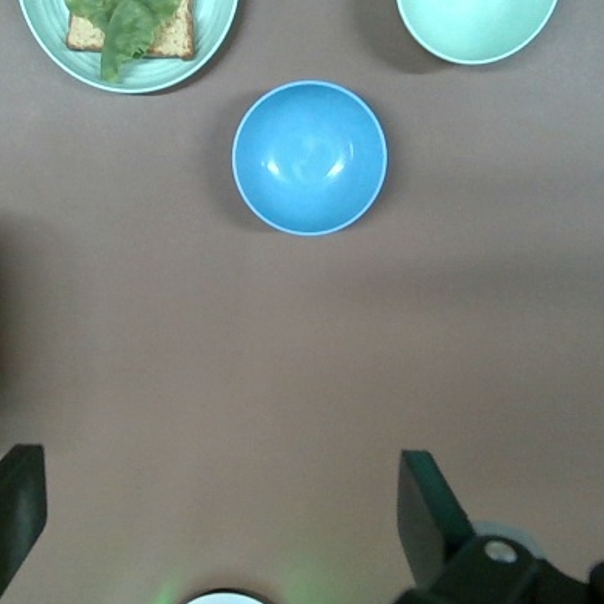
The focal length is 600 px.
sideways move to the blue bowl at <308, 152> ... 2.2 inches to the right
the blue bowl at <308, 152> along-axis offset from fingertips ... 16.3 inches
